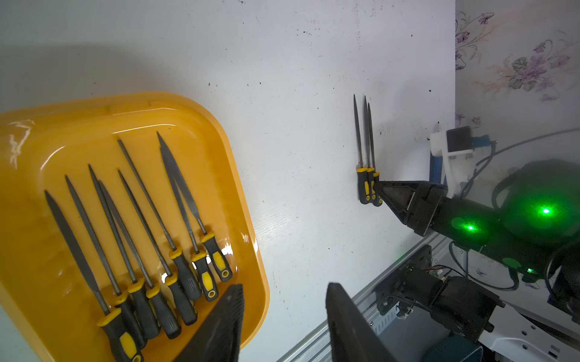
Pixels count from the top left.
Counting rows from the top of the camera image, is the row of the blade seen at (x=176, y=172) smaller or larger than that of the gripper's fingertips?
Smaller.
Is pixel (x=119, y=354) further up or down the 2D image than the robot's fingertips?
Down.
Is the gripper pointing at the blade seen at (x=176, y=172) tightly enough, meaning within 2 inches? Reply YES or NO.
NO.
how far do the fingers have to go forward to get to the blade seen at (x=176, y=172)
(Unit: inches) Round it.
5
